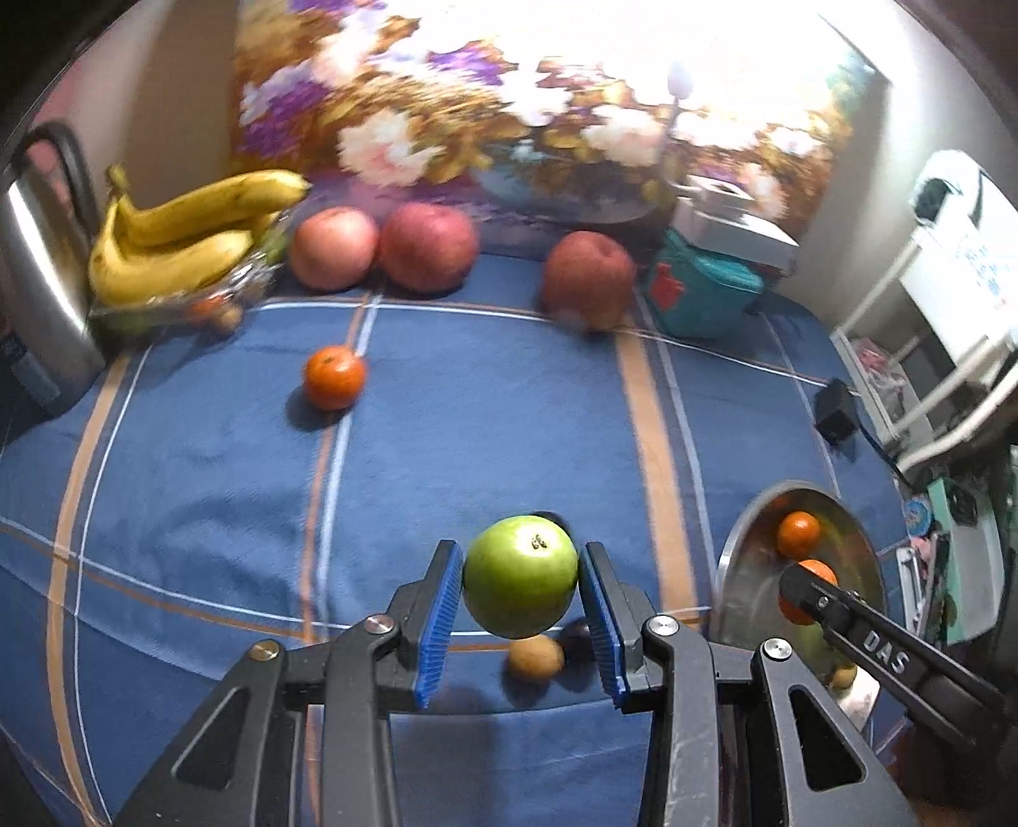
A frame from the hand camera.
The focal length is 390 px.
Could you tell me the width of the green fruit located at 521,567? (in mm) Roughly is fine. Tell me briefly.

Around 36 millimeters, I'd say.

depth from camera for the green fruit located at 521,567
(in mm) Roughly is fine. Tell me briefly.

Around 113 millimeters.

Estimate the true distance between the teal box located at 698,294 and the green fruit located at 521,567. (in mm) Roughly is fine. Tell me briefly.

About 287 millimeters apart.

